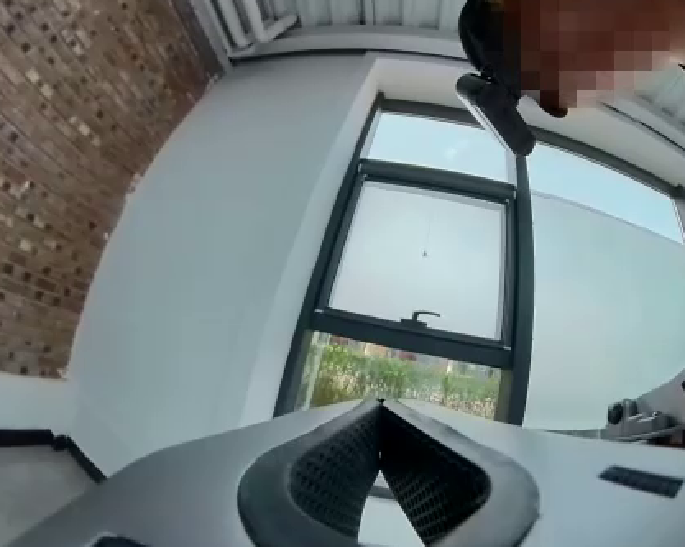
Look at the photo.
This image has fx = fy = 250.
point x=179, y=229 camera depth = 104 centimetres
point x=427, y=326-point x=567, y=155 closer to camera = point x=427, y=326
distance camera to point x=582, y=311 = 90 centimetres
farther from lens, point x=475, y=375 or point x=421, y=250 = point x=421, y=250
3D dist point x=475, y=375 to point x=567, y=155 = 171 centimetres
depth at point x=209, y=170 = 114 centimetres
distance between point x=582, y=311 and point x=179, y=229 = 198 centimetres
